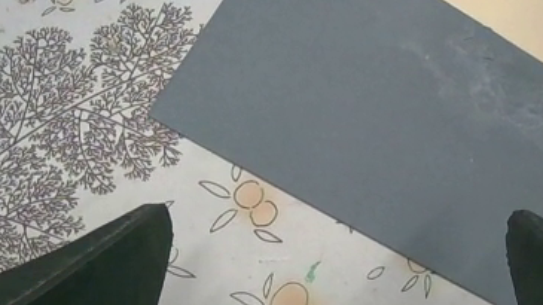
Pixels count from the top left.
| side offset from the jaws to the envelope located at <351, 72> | 0.4 centimeters right |
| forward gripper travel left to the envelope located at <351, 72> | 6.8 centimeters |
